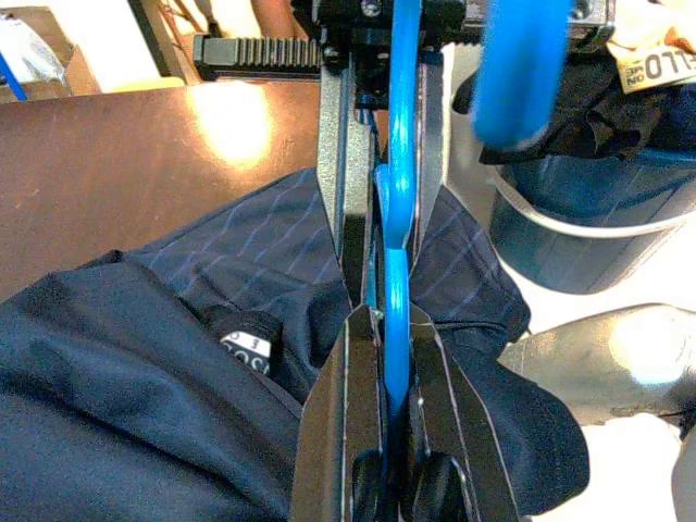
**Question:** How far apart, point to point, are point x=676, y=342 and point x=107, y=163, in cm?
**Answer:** 47.2 centimeters

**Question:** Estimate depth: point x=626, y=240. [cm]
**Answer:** 63.4 centimeters

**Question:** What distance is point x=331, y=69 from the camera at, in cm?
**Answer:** 13.9 centimeters

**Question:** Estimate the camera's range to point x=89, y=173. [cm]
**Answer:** 39.3 centimeters

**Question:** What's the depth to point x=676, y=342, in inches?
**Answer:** 11.4 inches

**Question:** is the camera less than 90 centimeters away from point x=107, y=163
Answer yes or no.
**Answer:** yes

